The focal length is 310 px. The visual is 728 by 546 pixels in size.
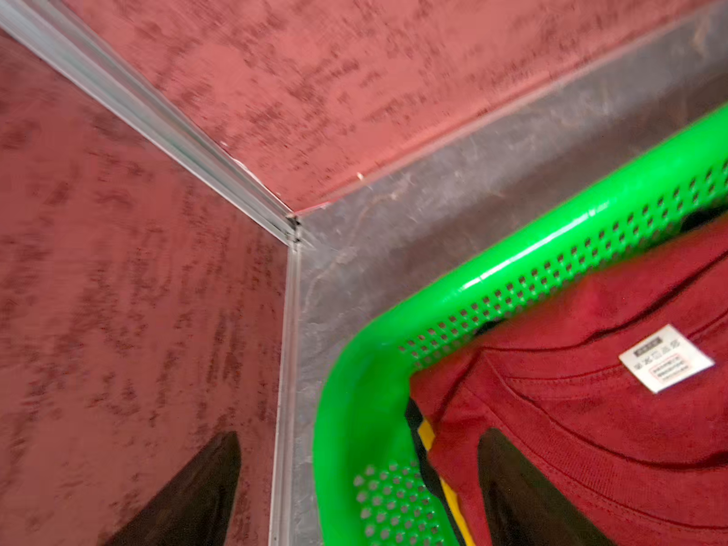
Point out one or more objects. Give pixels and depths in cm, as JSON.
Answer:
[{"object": "small white printed label", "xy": [664, 357], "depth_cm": 14.9}]

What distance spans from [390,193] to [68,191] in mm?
306

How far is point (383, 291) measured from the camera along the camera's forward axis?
317 millimetres

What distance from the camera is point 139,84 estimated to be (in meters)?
0.304

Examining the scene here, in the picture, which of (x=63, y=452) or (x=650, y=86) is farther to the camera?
(x=650, y=86)

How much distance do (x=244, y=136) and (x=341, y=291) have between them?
0.729 ft

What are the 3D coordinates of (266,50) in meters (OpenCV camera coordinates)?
(-0.098, -0.209, 0.303)

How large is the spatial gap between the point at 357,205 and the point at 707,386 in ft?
1.068

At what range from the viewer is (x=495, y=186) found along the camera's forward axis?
303 mm

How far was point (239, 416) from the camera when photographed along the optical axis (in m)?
0.334

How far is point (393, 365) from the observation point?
7.94 inches

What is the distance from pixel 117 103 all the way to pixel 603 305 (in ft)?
1.424

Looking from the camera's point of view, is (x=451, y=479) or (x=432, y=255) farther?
(x=432, y=255)

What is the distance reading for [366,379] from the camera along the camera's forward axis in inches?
7.65

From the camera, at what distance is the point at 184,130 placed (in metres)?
0.345

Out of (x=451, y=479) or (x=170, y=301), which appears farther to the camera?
(x=170, y=301)

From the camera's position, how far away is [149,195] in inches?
12.27

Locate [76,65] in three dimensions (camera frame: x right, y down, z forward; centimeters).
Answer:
(-26.1, -17.6, 26.9)
